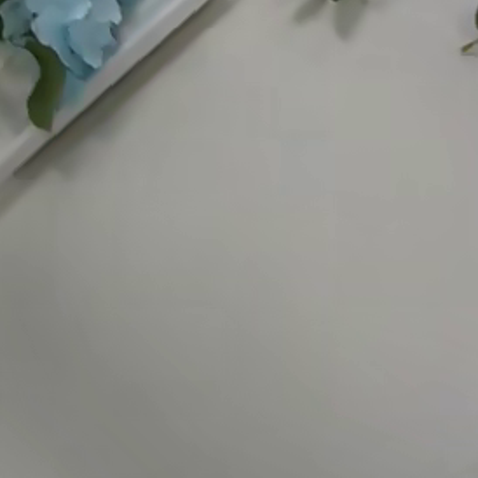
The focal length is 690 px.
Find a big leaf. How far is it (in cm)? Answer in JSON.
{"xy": [46, 96], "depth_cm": 69.3}
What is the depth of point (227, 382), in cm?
49.0
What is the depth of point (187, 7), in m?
0.70
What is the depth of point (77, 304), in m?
0.60
